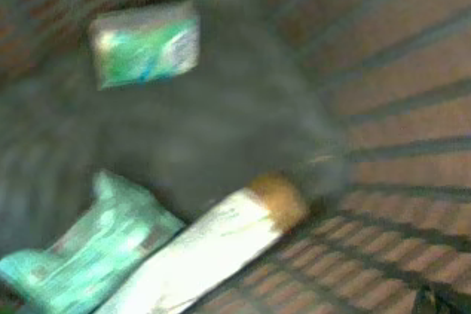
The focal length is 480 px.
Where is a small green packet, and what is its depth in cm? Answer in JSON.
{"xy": [144, 37], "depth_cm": 36.3}
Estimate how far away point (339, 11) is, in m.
0.322
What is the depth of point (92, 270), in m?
0.355
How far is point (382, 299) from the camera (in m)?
0.262
